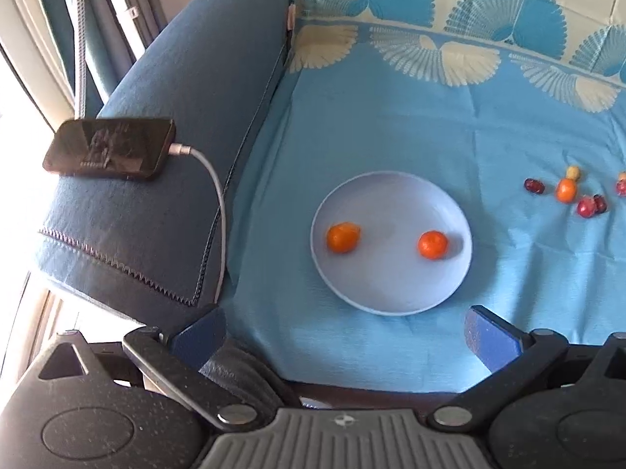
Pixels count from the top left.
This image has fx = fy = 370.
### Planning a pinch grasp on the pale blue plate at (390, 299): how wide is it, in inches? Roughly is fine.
To fit around the pale blue plate at (390, 299), the fingers should spread 8in.

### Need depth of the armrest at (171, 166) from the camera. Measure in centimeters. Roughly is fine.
The z-distance from the camera to the armrest at (171, 166) is 33cm.

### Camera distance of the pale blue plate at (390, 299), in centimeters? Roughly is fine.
The pale blue plate at (390, 299) is at a depth of 40cm.

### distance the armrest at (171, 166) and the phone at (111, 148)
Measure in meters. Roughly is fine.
The direct distance between the armrest at (171, 166) and the phone at (111, 148) works out to 0.07m.

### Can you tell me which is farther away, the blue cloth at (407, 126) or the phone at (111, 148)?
Measured from the camera, the farther of the blue cloth at (407, 126) and the phone at (111, 148) is the blue cloth.

